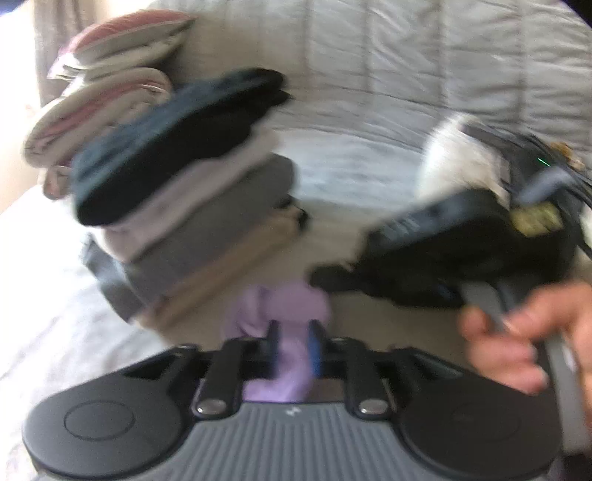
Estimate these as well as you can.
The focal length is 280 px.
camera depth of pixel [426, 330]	188mm
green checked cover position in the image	not in frame
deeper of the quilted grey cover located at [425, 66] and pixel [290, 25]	pixel [290, 25]
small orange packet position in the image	not in view
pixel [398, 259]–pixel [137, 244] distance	170mm
